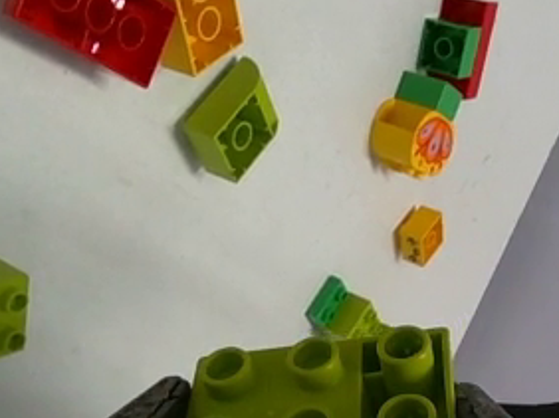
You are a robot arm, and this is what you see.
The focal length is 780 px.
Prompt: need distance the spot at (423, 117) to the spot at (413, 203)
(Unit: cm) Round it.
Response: approx. 11 cm

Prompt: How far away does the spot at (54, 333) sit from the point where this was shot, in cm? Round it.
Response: approx. 34 cm

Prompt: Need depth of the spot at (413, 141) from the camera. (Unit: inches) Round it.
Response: approx. 19 in

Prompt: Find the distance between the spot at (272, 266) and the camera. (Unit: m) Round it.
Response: approx. 0.46 m

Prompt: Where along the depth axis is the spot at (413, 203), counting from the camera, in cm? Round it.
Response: approx. 59 cm

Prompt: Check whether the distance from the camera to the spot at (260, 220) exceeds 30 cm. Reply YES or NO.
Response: YES

